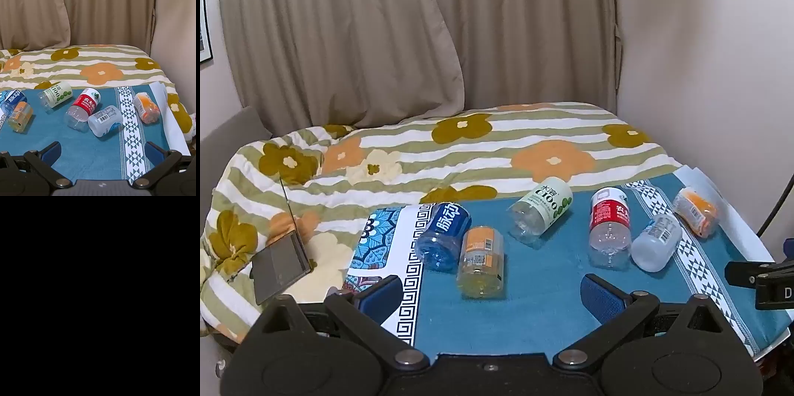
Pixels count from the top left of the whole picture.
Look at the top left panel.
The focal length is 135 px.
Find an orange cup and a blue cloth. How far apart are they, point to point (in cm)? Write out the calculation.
Orange cup: at (146, 107), depth ≈ 35.6 cm
Blue cloth: at (100, 150), depth ≈ 32.9 cm
Gap across the image ≈ 16.6 cm
Depth gap = 35.6 - 32.9 = 2.7 cm
Total distance = √(gap across the image² + depth gap²) = √(16.6² + 2.7²) = 16.8 cm
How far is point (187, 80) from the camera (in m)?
0.817
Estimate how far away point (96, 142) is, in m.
0.343
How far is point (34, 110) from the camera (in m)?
0.419
